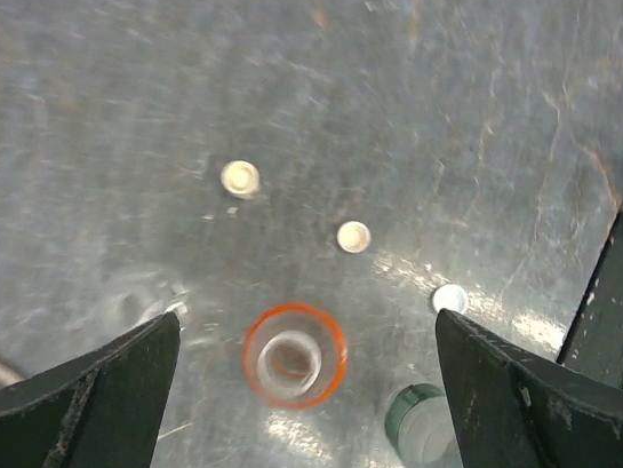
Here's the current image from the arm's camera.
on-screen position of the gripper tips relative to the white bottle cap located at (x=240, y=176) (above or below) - below
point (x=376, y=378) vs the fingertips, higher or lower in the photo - lower
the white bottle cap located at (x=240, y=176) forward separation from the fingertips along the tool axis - 0.258 meters
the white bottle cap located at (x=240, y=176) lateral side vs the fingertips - left
